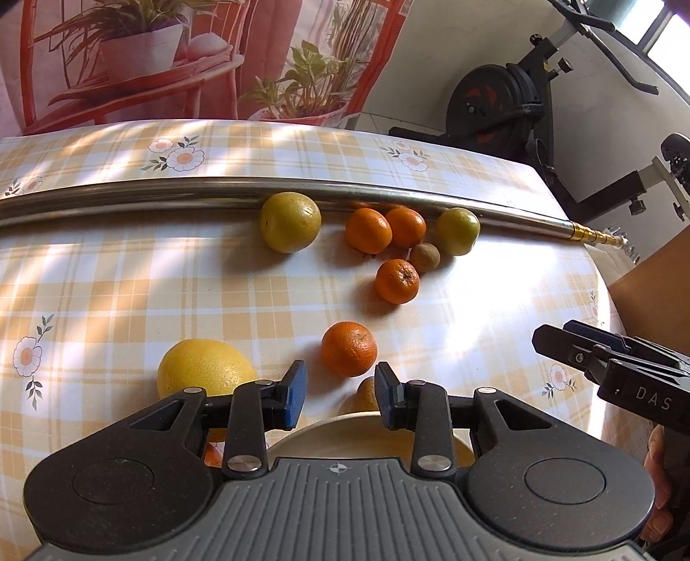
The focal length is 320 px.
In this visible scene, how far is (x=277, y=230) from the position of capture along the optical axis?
0.748ft

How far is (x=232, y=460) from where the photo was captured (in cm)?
6.1

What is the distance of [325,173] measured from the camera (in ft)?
1.046

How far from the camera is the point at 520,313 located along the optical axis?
0.305 meters

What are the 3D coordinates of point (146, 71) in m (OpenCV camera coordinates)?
(-0.314, -0.360, 0.362)

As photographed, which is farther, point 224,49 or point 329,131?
point 224,49

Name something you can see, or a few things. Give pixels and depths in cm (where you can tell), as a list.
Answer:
- steel pole [173, 194]: 22.6 cm
- tangerine [349, 348]: 20.3 cm
- greenish apple [457, 231]: 28.3 cm
- big yellow grapefruit [205, 373]: 14.7 cm
- cream plate [332, 430]: 17.8 cm
- small fruit [367, 394]

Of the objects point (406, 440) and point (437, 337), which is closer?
point (406, 440)

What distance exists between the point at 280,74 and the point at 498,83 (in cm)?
85.5

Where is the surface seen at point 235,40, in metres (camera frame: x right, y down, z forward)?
(-0.196, -0.474, 0.447)

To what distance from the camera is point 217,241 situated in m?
0.243

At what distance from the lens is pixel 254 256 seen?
9.69 inches

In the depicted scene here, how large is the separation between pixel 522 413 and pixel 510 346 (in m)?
0.234

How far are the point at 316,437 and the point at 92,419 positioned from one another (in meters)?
0.150

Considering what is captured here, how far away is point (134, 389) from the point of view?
172mm

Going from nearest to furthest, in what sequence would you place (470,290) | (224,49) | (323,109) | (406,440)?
(406,440) < (470,290) < (224,49) < (323,109)

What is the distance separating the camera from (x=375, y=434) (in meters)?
0.191

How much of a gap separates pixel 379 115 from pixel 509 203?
1.132 m
